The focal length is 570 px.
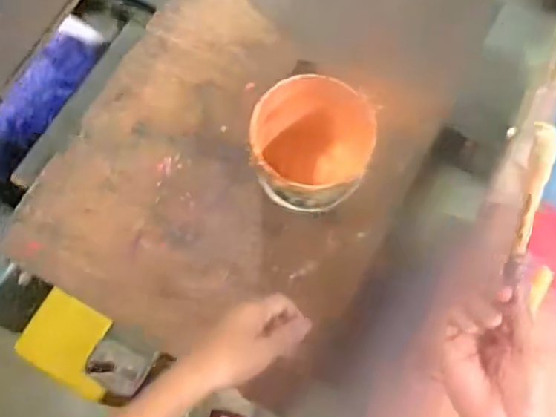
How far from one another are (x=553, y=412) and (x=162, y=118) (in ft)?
1.88

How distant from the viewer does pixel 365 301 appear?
0.71m

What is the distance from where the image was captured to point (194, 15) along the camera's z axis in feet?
2.50

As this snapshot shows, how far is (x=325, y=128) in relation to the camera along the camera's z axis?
0.66 meters

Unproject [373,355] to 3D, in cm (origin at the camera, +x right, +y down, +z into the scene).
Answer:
(11.9, 18.3, 71.3)

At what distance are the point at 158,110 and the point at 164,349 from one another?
0.989ft

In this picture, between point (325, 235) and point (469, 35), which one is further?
point (469, 35)

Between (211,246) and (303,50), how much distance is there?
0.29 m

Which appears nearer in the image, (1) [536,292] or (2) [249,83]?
(1) [536,292]

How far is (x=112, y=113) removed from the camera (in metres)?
0.73

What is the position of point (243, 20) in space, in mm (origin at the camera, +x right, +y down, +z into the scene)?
(-46, -252, 766)

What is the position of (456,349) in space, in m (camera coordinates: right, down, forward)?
(0.141, 0.111, 0.450)

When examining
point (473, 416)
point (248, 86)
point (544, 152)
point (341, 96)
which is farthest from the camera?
point (248, 86)

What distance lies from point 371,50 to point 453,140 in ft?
0.55

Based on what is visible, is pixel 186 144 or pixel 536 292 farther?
pixel 186 144

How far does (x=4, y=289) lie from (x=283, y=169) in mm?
1000

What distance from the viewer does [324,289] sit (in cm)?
67.7

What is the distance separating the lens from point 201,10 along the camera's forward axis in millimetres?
761

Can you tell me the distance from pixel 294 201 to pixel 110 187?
0.735 feet

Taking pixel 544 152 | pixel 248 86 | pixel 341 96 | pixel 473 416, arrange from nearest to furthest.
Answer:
pixel 544 152
pixel 473 416
pixel 341 96
pixel 248 86

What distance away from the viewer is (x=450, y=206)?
28.47 inches

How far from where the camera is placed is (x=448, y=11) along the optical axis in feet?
2.51

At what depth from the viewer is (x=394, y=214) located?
2.328 ft
